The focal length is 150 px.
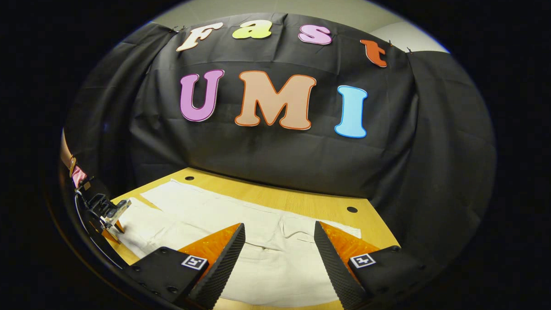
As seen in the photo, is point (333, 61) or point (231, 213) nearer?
point (231, 213)

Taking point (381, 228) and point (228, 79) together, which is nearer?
point (381, 228)

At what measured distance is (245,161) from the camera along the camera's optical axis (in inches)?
24.82

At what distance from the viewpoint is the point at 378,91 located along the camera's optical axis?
1.692 feet

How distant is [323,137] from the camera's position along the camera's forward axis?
58.0cm

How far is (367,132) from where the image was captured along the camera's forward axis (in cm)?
55.6

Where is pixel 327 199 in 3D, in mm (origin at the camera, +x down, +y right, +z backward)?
(226, 231, -595)

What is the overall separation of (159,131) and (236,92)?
45.7 cm

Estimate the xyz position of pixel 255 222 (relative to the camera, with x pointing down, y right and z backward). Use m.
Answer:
(0.236, -0.063, -0.408)

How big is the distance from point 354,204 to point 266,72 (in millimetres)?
766

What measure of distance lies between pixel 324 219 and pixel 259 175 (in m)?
0.35

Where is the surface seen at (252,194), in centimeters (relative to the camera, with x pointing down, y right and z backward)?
(18.3, -9.7, -57.7)

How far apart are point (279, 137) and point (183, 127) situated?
0.46 metres

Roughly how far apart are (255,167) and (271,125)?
8.50 inches

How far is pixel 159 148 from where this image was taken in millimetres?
585

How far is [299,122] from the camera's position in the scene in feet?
1.88

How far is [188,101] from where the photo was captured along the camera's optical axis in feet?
1.73

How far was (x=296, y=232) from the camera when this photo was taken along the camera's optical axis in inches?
14.98

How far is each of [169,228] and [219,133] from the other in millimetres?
463

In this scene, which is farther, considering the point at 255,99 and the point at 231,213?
the point at 255,99

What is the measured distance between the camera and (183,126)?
57.3 centimetres
